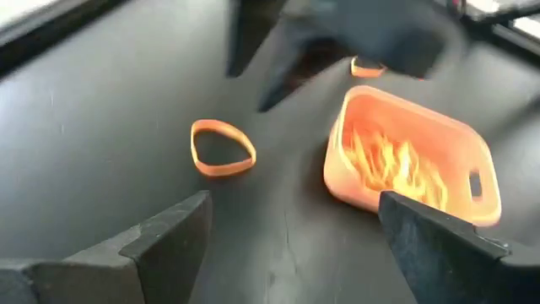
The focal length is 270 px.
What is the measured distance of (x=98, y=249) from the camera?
61mm

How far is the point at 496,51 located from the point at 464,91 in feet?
0.573

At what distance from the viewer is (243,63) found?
0.689 ft

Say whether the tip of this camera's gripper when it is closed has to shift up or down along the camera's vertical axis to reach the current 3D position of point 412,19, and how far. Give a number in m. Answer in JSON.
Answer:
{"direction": "up", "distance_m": 0.067}

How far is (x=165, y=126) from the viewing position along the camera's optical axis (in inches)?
10.35

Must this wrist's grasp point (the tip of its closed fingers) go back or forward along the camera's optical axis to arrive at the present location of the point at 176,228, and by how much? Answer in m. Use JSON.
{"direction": "back", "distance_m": 0.035}

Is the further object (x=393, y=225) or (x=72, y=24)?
(x=72, y=24)

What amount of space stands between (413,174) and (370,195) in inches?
2.62

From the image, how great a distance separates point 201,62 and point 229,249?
0.212 meters

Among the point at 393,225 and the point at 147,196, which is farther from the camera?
the point at 147,196

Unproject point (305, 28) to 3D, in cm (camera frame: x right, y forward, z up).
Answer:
(1.6, 13.2, 6.1)

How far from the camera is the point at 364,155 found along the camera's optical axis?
27.3cm

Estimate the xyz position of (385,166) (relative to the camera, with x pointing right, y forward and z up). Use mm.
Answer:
(111, 267, -11)

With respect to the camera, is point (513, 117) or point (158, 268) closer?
point (158, 268)

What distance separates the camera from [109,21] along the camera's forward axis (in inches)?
12.33

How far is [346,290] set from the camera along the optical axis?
0.737 feet

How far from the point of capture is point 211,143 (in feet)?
0.869

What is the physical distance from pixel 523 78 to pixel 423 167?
0.348 metres

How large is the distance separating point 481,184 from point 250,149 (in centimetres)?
22.2

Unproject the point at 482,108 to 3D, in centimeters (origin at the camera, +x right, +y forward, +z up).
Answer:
(31.0, 39.9, 6.9)

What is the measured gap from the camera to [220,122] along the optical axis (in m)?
0.278

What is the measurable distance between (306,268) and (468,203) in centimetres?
17.0

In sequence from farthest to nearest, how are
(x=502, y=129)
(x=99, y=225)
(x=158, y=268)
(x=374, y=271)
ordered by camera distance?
1. (x=502, y=129)
2. (x=374, y=271)
3. (x=99, y=225)
4. (x=158, y=268)

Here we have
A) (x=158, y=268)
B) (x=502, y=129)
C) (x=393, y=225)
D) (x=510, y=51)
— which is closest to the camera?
(x=158, y=268)

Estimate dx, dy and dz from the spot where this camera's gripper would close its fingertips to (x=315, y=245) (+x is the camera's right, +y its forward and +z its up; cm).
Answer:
(2.8, 12.8, -5.9)

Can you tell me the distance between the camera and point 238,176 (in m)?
0.254

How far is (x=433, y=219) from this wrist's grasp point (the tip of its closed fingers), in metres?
0.048
